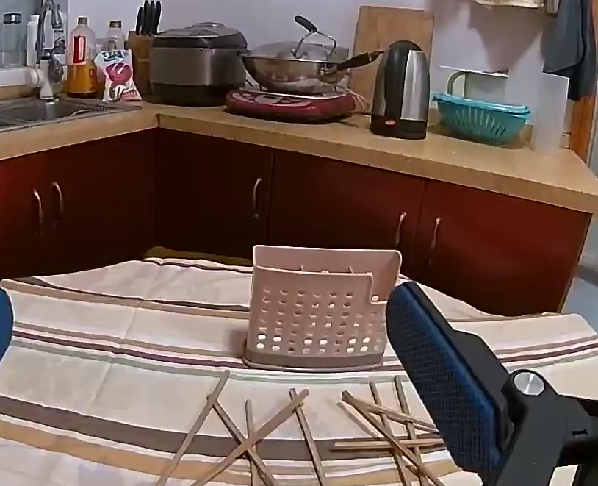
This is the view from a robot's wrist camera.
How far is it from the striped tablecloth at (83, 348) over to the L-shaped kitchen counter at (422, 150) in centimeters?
77.9 cm
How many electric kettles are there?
Just one
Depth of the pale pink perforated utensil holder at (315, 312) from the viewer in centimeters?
52.9 cm
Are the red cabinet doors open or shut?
The red cabinet doors are shut.
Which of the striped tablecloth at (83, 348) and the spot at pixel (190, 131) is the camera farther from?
The spot at pixel (190, 131)
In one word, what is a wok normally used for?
Cooking
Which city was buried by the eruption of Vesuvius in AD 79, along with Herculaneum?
Pompeii was buried along with Herculaneum.
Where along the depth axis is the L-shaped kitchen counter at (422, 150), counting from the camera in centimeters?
96.7 cm
